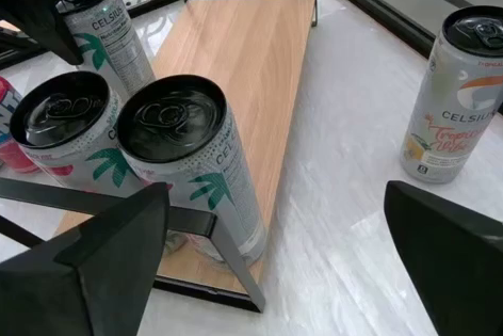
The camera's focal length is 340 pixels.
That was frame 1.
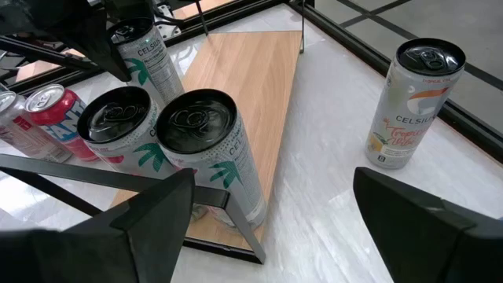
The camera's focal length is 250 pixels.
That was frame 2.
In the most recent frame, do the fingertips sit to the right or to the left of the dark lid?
left
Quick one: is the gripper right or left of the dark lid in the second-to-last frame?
left
